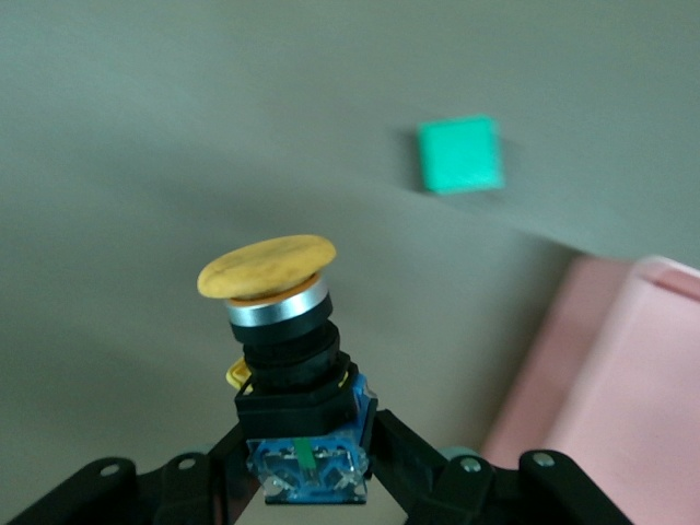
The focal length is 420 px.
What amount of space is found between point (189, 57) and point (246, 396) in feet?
1.090

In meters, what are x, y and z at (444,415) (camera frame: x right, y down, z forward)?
(0.083, 0.136, 0.380)

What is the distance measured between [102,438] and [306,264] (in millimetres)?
415

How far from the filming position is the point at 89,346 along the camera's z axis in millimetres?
397

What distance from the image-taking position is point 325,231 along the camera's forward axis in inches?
14.35

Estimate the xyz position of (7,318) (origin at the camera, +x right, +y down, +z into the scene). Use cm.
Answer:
(-32.8, 5.2, 39.8)

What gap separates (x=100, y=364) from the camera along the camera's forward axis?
1.307ft

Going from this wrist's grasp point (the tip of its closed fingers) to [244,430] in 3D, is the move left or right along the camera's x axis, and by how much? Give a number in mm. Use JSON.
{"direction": "left", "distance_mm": 20}

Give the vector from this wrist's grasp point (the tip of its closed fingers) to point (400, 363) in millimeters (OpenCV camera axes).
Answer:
(54, 29, 213)

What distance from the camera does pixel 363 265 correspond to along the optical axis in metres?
0.366

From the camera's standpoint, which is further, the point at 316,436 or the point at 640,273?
the point at 640,273

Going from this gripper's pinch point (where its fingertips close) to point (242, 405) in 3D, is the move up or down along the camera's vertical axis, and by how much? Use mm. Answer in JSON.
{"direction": "up", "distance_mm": 21}

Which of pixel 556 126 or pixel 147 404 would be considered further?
pixel 147 404

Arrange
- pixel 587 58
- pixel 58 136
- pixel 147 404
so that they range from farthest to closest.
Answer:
1. pixel 147 404
2. pixel 58 136
3. pixel 587 58

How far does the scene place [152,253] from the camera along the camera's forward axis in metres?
0.378

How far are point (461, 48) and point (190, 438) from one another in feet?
1.381

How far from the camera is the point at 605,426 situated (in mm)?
371

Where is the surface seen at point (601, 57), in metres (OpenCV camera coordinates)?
(0.195, -0.162, 0.328)

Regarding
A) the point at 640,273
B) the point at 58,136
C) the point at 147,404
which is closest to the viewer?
the point at 640,273

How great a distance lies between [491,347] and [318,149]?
22.6 centimetres

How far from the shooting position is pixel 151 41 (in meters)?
0.351

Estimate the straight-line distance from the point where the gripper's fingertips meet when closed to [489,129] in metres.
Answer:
0.228

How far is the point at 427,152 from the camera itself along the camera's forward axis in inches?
11.89

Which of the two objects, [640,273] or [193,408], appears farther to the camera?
[193,408]

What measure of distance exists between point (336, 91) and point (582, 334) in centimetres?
26.4

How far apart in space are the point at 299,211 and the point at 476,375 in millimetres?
211

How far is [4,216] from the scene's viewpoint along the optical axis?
382 mm
